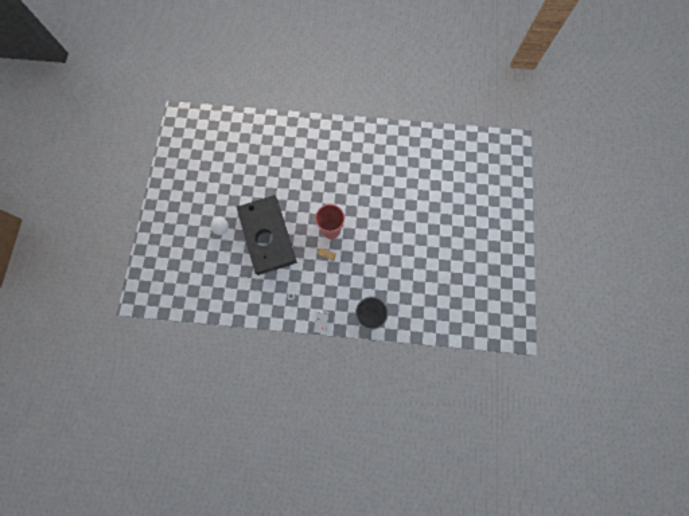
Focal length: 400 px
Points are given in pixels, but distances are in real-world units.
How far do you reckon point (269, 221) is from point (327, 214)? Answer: 0.146 meters
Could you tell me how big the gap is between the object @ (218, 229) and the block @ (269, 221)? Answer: 0.032 meters
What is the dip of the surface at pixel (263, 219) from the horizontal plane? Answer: 0°
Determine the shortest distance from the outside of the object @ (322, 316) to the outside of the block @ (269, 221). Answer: 0.130 meters
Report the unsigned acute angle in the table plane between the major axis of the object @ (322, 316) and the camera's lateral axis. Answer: 80°
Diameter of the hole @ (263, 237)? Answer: 0.044 meters
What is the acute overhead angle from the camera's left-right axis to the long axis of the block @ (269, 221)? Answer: 72°
